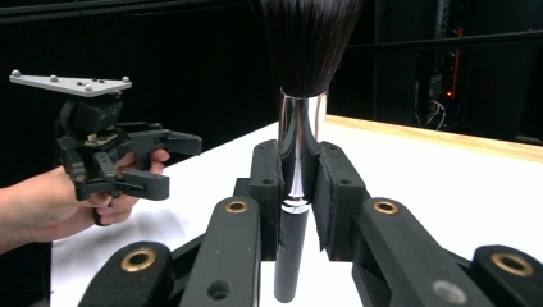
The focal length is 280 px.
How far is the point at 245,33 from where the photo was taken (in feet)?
4.12

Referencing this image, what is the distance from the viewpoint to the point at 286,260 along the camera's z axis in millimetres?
112

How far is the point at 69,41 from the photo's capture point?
2.693 ft

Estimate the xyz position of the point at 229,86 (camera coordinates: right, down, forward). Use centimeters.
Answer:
(-18.5, -30.3, 125.8)

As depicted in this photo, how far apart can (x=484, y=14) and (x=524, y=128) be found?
2.017ft

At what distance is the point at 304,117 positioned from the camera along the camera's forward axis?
0.08 metres

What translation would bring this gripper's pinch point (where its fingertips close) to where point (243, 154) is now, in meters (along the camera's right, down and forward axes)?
(-0.058, -0.005, 0.403)

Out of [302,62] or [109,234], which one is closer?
[302,62]

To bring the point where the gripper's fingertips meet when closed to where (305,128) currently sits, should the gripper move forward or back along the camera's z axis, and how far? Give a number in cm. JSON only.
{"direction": "back", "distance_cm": 2.8}

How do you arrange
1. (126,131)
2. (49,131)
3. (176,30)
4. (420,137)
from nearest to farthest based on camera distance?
(126,131), (420,137), (49,131), (176,30)

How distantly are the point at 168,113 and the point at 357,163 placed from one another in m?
0.87

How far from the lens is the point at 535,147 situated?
39.0 centimetres

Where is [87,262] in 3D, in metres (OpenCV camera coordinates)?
(-0.205, 0.123, 0.309)

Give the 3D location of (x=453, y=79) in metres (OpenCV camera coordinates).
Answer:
(1.141, -0.458, 1.722)

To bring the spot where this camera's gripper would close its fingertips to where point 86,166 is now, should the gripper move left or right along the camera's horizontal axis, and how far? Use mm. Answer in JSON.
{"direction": "left", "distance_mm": 185}

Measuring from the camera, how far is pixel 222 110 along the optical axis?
125.9cm

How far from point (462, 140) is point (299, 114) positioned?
1.565ft

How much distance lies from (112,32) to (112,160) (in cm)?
81.4

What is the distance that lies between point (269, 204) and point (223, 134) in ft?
4.06

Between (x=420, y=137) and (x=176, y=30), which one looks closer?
(x=420, y=137)

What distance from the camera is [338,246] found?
0.260ft

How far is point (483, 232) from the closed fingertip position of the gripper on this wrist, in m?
0.24

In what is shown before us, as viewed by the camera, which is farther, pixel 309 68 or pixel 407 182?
pixel 407 182

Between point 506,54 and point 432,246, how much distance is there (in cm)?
179.8

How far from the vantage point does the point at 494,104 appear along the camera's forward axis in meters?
1.46

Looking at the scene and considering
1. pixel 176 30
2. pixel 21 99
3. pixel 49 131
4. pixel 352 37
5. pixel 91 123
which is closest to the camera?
pixel 91 123

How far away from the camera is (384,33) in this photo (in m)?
1.35
